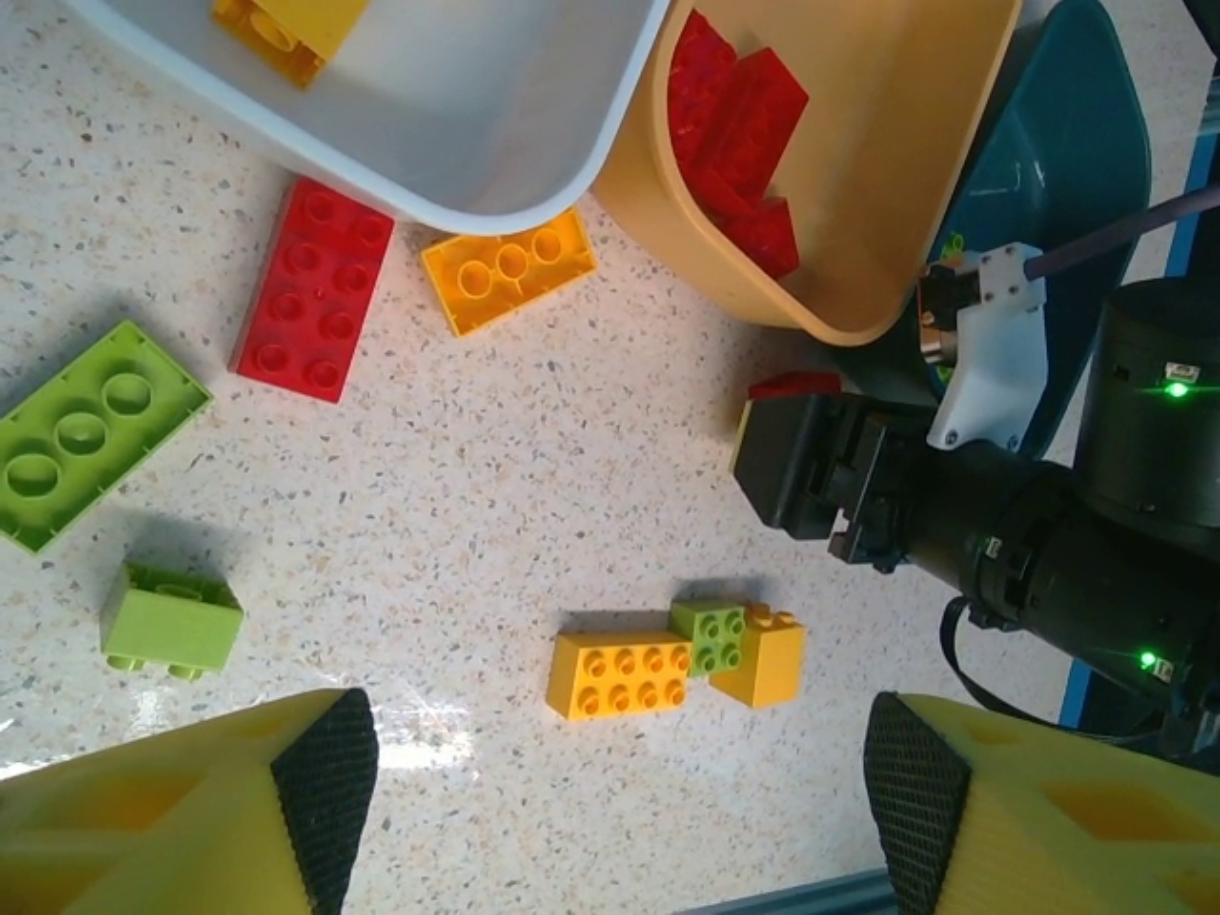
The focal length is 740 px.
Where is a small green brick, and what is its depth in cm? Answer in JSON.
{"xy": [713, 624], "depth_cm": 34.6}
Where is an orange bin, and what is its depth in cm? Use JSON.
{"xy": [896, 75], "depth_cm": 38.1}
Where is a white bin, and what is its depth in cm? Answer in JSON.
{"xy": [467, 115], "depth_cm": 26.8}
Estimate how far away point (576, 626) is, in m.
0.328
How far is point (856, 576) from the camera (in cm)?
44.3
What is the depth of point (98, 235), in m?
0.212
